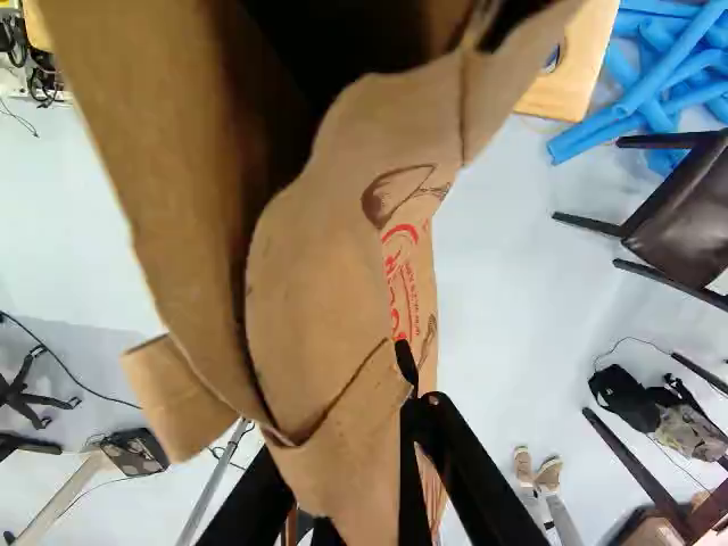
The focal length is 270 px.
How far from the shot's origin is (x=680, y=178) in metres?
0.769

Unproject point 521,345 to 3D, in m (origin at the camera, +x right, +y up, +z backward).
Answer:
(0.774, -0.326, -1.434)

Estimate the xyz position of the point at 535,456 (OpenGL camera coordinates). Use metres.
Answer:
(1.043, -1.128, -1.750)

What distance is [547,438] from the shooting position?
1.688 m

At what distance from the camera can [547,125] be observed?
3.440 feet

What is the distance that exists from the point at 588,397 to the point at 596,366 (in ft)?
0.729

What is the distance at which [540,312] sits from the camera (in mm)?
1361

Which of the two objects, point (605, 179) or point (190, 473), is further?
point (190, 473)

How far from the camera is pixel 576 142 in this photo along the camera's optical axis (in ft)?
3.388

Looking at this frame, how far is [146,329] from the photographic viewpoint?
1.404 meters

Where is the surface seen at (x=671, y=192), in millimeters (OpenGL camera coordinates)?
(874, 267, -774)

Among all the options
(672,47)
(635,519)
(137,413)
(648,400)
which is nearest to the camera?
(672,47)

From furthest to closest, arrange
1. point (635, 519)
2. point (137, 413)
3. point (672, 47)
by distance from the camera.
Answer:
point (635, 519) > point (137, 413) > point (672, 47)

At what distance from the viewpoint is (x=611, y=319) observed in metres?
1.373

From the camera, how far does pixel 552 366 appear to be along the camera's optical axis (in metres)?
1.483

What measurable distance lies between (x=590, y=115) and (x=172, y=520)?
354.2cm

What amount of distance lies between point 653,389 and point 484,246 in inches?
54.03

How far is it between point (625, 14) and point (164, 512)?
12.182ft

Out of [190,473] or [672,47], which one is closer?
[672,47]

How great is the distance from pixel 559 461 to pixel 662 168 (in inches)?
68.72

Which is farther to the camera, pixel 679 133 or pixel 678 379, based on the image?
pixel 678 379

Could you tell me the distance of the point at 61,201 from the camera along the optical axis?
1145mm

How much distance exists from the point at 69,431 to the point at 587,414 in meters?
3.244
